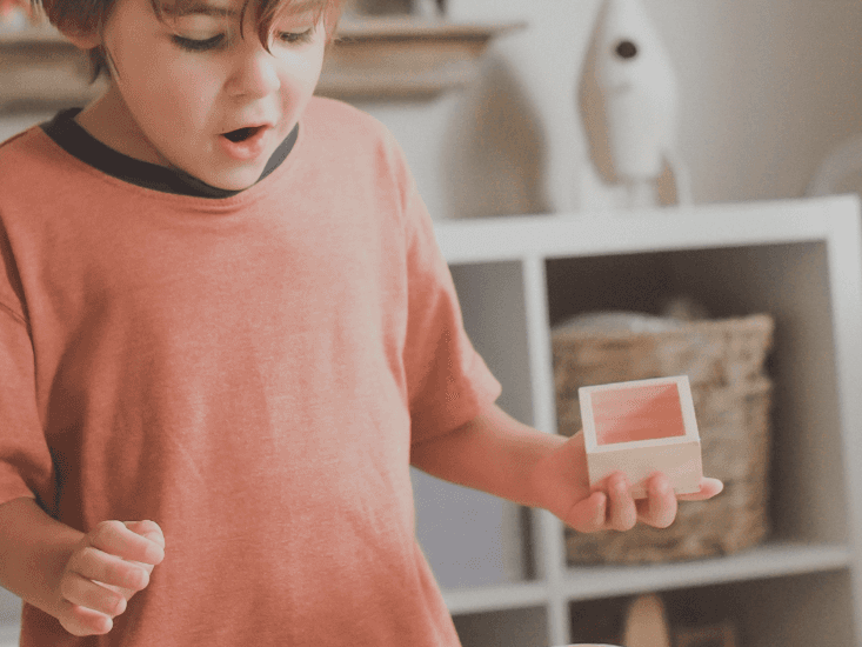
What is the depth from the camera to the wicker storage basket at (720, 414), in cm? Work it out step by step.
Edge pixels: (652, 315), (652, 564)
True span across the line of sight ≈ 28.3 cm
Apparent span = 564 - 315 = 249 px
Focal length ≈ 1610 px
Depth = focal length × true span / apparent span = 1610 × 28.3 / 249 = 183.0 cm
